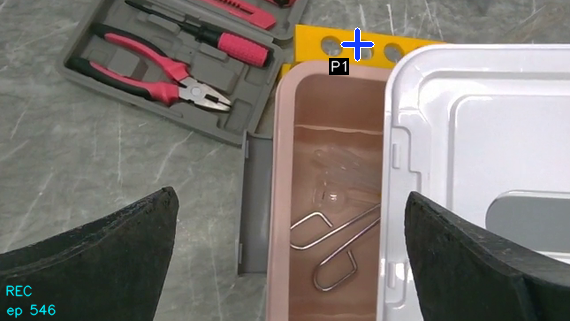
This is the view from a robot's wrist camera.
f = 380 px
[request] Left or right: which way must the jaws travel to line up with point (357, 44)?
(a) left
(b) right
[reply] b
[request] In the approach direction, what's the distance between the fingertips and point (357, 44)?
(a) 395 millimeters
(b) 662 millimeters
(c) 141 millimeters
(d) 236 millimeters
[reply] d
